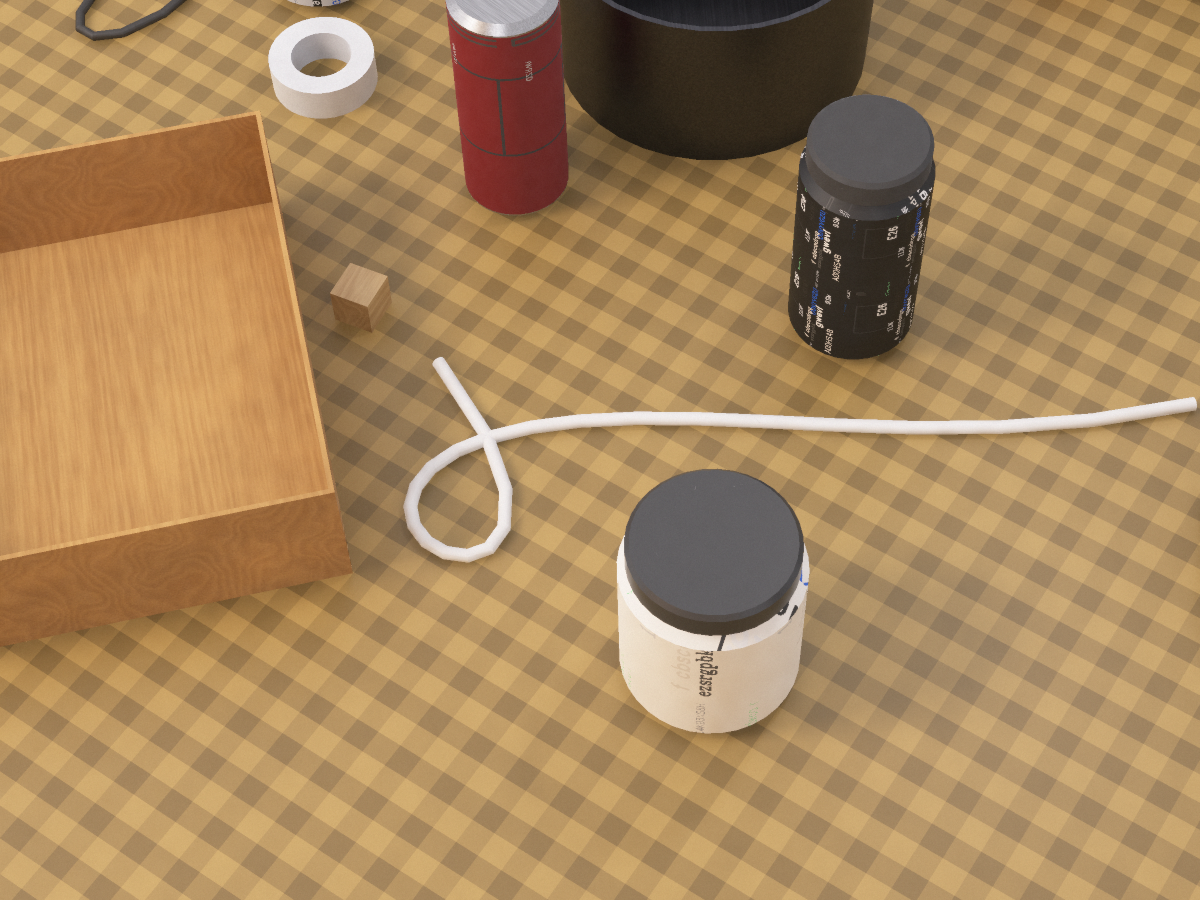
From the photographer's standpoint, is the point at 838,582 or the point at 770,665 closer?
the point at 770,665

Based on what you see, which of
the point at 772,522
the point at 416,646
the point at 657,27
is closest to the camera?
the point at 772,522

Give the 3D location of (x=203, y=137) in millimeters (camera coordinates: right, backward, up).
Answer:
(-193, -1061, 152)

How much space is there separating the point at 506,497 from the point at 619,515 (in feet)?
0.173

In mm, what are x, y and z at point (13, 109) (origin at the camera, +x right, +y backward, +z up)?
(-311, -1154, 181)

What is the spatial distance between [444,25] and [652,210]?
17.4cm

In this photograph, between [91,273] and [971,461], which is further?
[91,273]

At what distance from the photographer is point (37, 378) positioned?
1.050 meters

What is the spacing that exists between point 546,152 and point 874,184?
195 mm

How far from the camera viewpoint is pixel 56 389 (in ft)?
3.433

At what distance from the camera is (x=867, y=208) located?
0.957m

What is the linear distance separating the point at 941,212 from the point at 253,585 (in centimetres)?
39.5

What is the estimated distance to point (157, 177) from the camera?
107.7cm

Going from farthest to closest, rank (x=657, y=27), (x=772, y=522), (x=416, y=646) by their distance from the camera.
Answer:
(x=657, y=27), (x=416, y=646), (x=772, y=522)

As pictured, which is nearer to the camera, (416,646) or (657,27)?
(416,646)

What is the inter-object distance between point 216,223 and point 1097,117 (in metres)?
0.459

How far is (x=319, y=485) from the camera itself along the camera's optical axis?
1012 millimetres

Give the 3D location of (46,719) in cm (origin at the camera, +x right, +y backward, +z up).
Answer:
(-24.2, -95.0, -11.8)

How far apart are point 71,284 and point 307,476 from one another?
6.77 inches

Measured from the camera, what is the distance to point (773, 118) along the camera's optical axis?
43.46 inches

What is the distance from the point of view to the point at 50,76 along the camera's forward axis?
3.830ft

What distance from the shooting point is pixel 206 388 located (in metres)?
1.045

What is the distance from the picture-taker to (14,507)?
100.9cm
